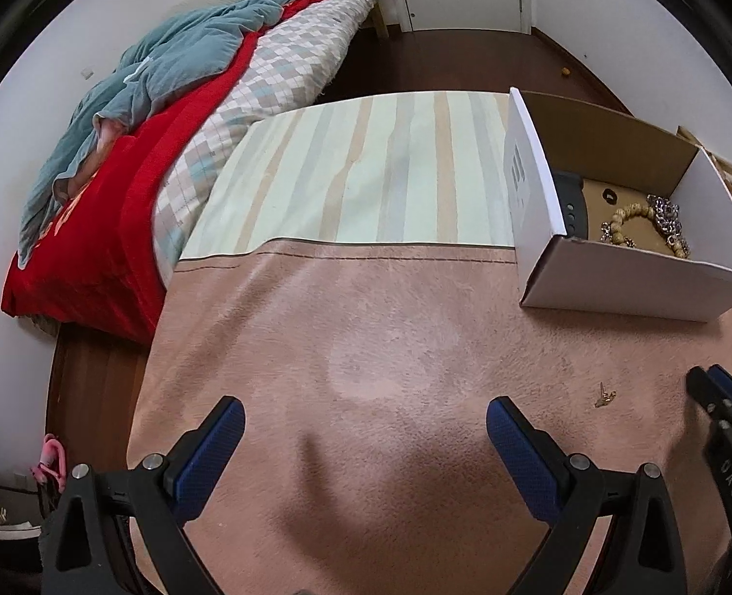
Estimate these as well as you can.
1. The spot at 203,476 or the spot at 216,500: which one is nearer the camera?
The spot at 203,476 is in front.
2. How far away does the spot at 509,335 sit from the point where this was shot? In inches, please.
I'd say 5.9 inches.
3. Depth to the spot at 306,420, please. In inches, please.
I'd estimate 6.2 inches.
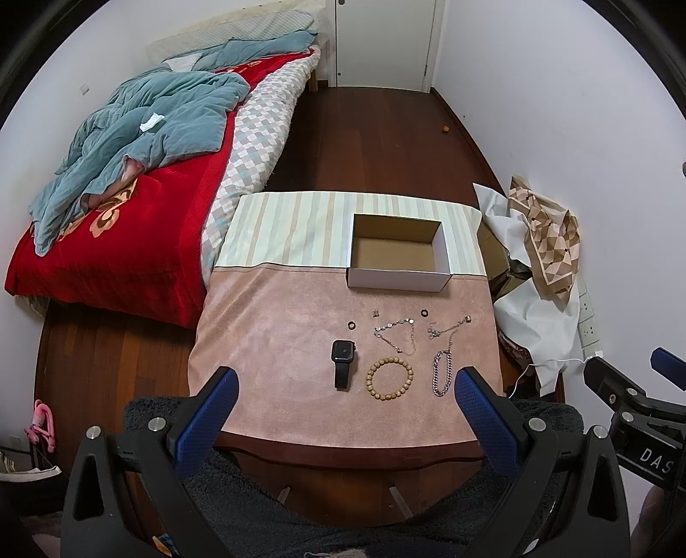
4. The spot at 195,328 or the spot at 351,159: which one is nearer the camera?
The spot at 195,328 is in front.
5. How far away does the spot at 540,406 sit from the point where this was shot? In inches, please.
I'd say 15.1 inches.
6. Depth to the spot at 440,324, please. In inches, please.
I'd estimate 18.0 inches.
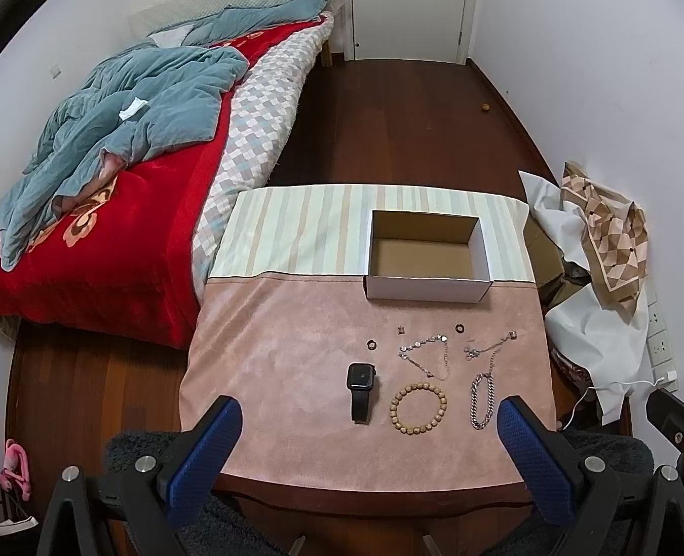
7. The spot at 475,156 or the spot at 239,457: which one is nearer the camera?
The spot at 239,457 is in front.
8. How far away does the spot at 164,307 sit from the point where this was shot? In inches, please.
I'd say 22.8 inches.
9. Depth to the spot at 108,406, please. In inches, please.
I'd estimate 32.9 inches.
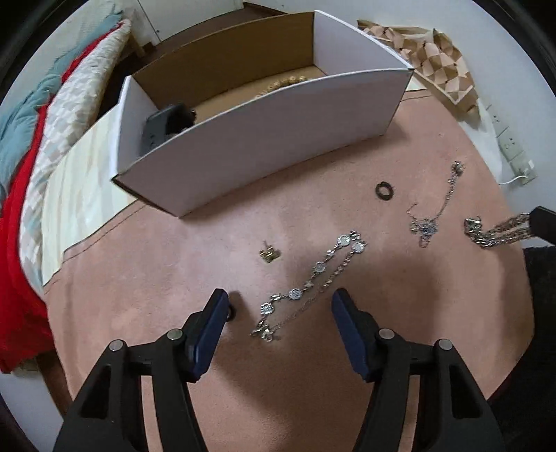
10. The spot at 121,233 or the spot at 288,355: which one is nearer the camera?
The spot at 288,355 is in front.
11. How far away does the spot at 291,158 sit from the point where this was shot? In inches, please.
I'd say 5.4 inches.
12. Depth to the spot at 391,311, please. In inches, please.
I'd estimate 4.7 inches.
